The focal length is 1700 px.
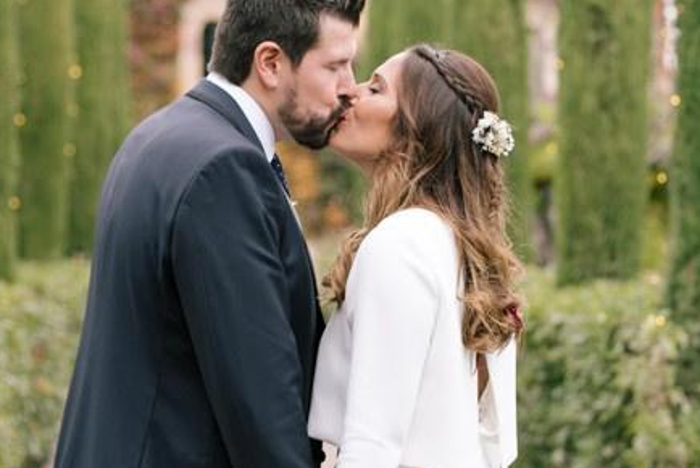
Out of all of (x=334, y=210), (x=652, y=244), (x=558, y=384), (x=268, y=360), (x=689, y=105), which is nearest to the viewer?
(x=268, y=360)

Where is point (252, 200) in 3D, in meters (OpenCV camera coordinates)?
(-0.16, -0.05, 2.80)

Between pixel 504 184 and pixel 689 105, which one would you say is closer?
pixel 504 184

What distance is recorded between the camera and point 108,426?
289cm

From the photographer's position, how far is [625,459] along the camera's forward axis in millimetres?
7659

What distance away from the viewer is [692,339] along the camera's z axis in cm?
709

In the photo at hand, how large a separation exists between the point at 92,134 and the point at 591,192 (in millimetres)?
8557

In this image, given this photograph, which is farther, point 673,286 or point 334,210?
point 334,210

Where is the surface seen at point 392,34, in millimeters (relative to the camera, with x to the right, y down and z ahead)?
(530, -2468, 21033)

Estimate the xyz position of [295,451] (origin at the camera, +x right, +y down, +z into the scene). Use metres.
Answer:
(-0.09, 0.35, 2.76)

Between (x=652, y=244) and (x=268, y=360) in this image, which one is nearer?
(x=268, y=360)

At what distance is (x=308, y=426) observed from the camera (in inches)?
115

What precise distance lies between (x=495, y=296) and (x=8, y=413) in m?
6.92

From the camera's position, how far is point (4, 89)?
11074mm

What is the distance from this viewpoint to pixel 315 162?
3062cm

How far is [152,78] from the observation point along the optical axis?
32.3 meters

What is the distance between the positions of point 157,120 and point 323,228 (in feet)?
90.3

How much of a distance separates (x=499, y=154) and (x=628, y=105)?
7.78 m

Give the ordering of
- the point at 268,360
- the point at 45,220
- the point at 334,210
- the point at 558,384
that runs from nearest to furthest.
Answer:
the point at 268,360 < the point at 558,384 < the point at 45,220 < the point at 334,210

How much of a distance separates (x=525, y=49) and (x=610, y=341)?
21.1ft

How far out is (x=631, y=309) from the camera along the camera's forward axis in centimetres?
814

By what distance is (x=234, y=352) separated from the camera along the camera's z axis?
273 centimetres

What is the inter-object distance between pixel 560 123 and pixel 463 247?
790 centimetres
